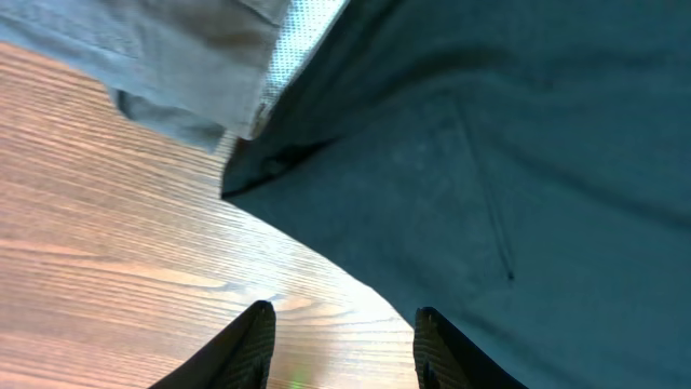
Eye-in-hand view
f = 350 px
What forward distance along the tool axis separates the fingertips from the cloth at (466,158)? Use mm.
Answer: About 123 millimetres along the axis.
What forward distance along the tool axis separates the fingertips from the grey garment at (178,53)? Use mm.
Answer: About 54 millimetres along the axis.
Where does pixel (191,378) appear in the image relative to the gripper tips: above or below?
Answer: In the image, pixel (191,378) is below the gripper tips.
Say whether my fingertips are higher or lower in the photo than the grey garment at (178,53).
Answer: The fingertips are lower in the photo.
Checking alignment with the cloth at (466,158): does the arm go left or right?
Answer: It's right for the cloth at (466,158).
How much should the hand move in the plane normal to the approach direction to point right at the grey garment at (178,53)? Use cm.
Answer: You'd move 5.5 centimetres to the left and 6.4 centimetres up.
